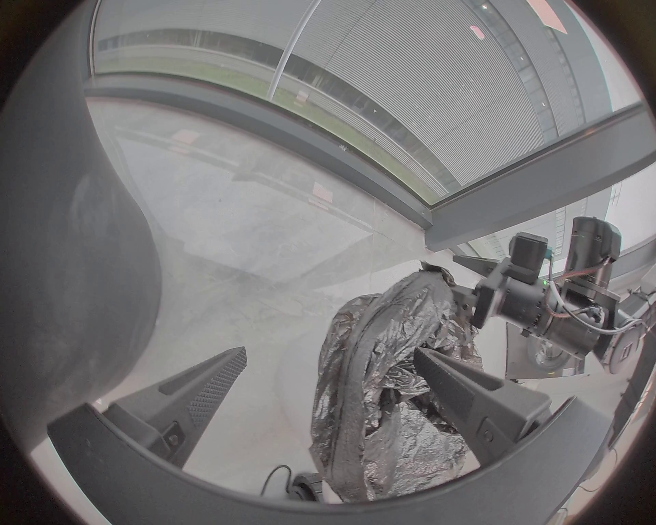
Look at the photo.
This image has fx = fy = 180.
* **depth to the point at 277,315 (cm):** 30.5
* **range the point at 272,120 to the point at 291,162 (cm):** 11.6
* **depth at the point at 291,162 (cm):** 39.4
* **the point at 272,120 z distance from camera (cm):** 34.1
* **distance from camera to the point at 223,172 (cm):** 30.7
* **the point at 384,283 distance from viewpoint (cm):** 43.6
